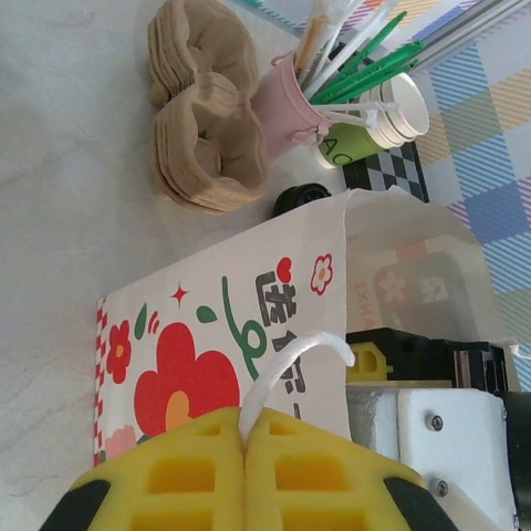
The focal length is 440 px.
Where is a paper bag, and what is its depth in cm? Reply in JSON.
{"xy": [355, 260], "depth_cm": 28.2}
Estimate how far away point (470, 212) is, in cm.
76.7
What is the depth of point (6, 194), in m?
0.345
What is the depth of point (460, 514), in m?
0.139
